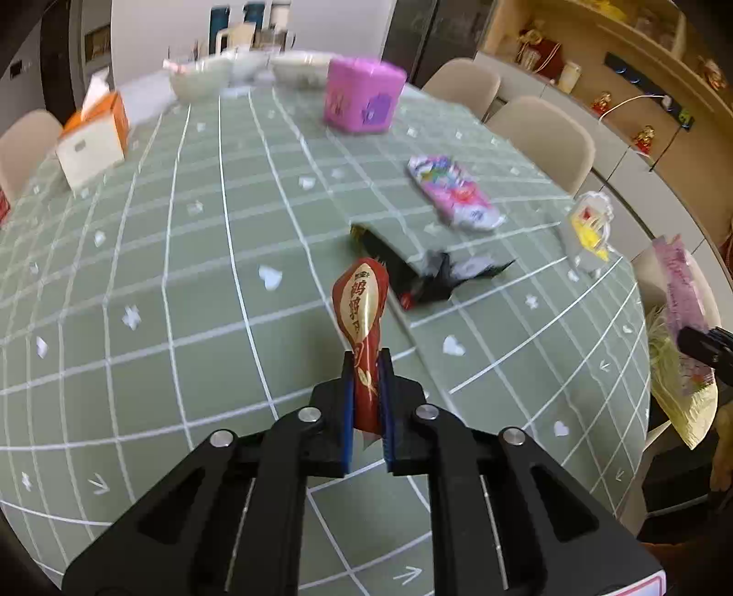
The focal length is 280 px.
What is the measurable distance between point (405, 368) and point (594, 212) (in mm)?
320

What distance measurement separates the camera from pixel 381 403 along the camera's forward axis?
9.0 cm

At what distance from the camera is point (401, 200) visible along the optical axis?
24.7 centimetres

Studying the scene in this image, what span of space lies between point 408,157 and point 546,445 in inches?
12.45

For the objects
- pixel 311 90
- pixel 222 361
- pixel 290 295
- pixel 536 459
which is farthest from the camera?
pixel 311 90

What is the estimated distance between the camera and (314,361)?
148 millimetres

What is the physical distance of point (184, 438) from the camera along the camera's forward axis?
0.107 m

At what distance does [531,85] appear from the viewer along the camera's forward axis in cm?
76.5

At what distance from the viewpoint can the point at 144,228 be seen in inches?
6.81

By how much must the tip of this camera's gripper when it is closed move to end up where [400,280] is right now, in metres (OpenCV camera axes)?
(0.023, -0.042, 0.046)

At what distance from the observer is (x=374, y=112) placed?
0.292 m

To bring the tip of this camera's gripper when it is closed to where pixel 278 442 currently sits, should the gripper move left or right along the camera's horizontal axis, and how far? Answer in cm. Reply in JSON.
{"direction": "left", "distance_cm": 2.2}

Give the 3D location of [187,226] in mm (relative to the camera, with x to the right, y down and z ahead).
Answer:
(-136, -51, 182)

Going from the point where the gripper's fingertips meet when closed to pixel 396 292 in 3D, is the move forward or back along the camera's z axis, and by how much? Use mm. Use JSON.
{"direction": "forward", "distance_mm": 48}

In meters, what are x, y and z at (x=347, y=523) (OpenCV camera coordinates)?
(-0.008, 0.111, 0.101)

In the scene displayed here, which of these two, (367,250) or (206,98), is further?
(206,98)

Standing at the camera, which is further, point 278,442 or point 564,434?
point 564,434

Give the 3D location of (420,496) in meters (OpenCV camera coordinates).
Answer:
(0.029, 0.104, 0.114)

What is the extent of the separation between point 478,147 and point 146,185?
45.8 cm

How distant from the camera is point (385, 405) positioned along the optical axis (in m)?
0.086

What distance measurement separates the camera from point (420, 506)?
0.111 metres

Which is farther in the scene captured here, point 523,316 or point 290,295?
point 523,316

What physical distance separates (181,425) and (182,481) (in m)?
0.084

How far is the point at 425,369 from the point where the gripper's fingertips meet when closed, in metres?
0.047

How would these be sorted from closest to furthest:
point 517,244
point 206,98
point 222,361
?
point 222,361 < point 517,244 < point 206,98

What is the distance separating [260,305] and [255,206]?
9.3 cm

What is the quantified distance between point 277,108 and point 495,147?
369 millimetres
